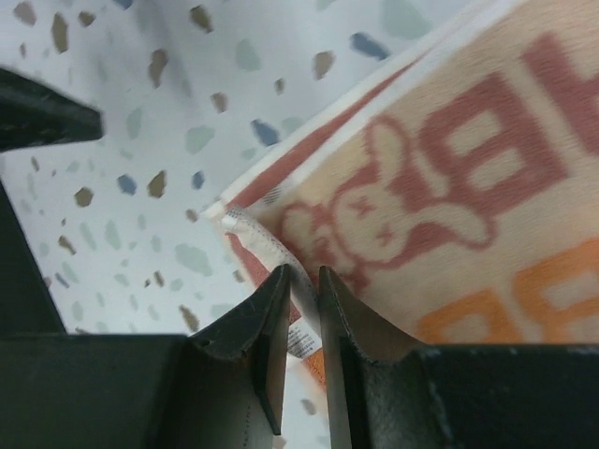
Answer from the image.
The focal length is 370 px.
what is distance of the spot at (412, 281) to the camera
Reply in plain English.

It's roughly 14.6 cm from the lens.

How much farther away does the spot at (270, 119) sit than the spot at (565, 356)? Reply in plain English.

13.4 cm, approximately.

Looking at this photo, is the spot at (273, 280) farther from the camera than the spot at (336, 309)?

Yes.

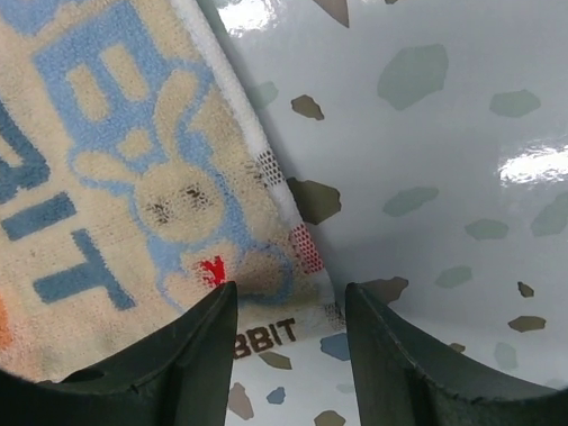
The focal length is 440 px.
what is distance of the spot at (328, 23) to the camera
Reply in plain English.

It's roughly 12.1 cm from the lens.

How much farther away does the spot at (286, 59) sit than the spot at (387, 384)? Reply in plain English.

4.4 cm, approximately.

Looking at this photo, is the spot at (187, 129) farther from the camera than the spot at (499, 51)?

Yes.

